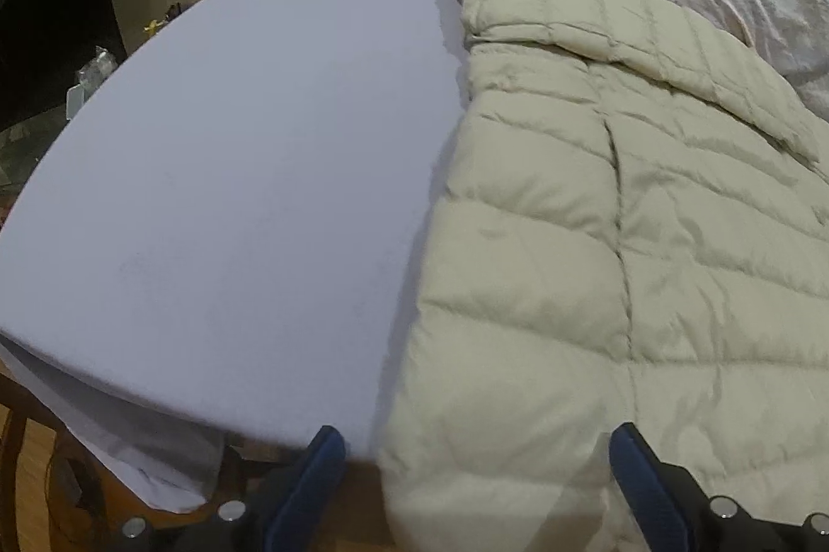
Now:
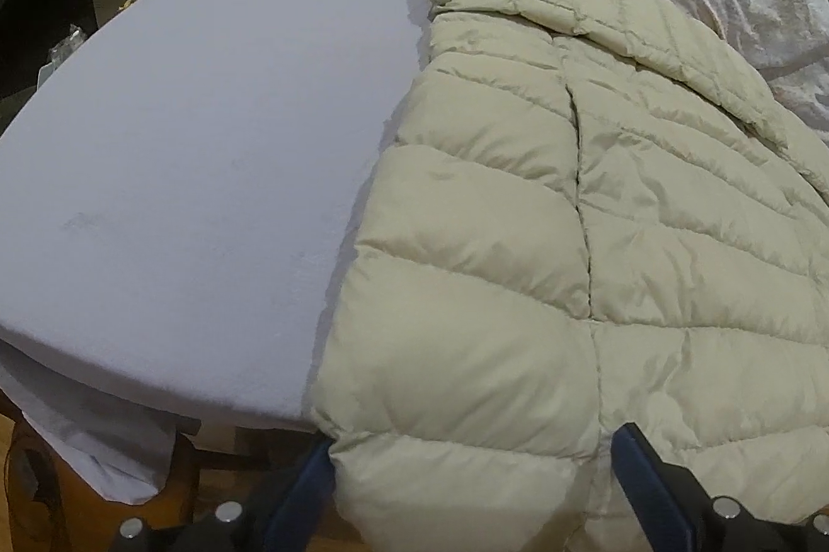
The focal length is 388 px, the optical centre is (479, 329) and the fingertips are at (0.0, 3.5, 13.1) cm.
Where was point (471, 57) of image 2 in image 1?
[511, 96]
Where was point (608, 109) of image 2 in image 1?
[646, 147]
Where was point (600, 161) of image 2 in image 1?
[639, 204]
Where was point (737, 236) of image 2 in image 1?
[768, 268]
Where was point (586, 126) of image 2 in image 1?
[625, 167]
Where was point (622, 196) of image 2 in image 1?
[660, 237]
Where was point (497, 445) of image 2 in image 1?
[545, 479]
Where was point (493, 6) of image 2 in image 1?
[528, 36]
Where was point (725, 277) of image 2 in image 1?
[755, 313]
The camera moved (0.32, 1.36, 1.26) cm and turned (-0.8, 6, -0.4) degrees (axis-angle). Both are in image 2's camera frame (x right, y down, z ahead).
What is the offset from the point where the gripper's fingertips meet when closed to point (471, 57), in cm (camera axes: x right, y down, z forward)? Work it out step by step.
Match in image 1: (511, 96)
Lens distortion: too large to triangulate
Depth: about 15.2 cm
Right of the camera: about -0.4 cm
Down from the camera: about -13.0 cm
Offset = (right, down, depth) - fingertips = (-0.4, -13.0, 15.2) - (0.0, 3.5, 13.1) = (-0.4, -16.5, 2.1) cm
Would closing now pinch that exact spot? no
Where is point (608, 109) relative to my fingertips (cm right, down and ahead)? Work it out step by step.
Match in image 1: (646, 147)
Lens distortion: too large to triangulate
Depth: about 16.1 cm
Right of the camera: about 6.4 cm
Down from the camera: about -10.8 cm
Offset = (right, down, depth) - fingertips = (6.4, -10.8, 16.1) - (0.0, 3.5, 13.1) = (6.4, -14.3, 3.0) cm
Would closing now pinch that exact spot? no
